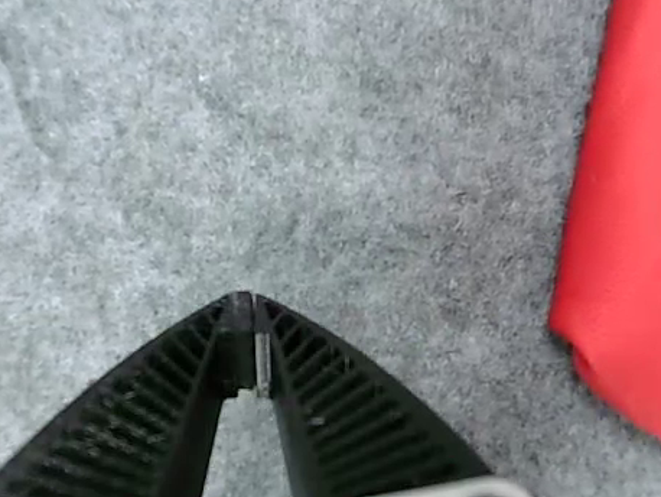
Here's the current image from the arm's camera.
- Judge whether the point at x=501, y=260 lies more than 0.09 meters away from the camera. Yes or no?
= yes
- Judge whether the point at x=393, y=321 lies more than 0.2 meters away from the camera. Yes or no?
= no
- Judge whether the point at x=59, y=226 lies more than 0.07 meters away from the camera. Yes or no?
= yes
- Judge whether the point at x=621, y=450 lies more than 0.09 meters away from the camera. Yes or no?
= yes
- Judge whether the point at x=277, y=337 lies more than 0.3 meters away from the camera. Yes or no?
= no
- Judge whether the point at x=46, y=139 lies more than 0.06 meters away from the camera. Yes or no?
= yes
